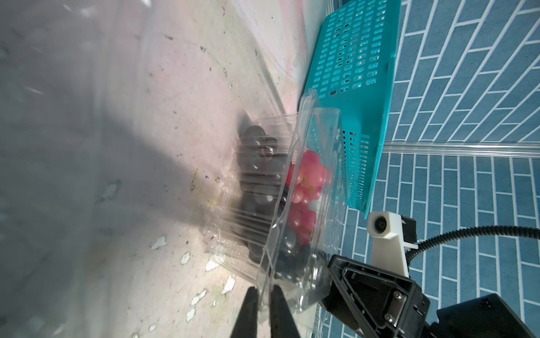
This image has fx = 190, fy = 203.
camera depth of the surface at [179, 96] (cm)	10.6
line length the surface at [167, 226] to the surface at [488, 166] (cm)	97.2
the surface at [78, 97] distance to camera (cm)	7.0
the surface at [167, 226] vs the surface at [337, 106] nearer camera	surface at [167, 226]
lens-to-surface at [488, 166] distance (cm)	63.7
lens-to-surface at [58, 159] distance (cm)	6.7
